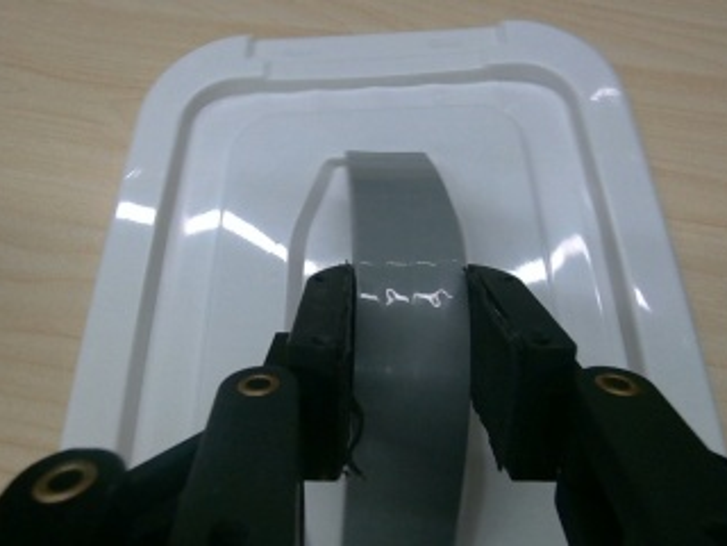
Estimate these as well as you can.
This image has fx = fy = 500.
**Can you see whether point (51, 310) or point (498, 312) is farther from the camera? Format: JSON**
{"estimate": "point (51, 310)"}

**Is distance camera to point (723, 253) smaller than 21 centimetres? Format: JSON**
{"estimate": true}

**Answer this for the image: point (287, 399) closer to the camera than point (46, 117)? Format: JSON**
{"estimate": true}

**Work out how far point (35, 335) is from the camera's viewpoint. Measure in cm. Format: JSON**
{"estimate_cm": 15.6}

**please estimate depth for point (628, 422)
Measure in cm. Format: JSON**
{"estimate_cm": 6.1}

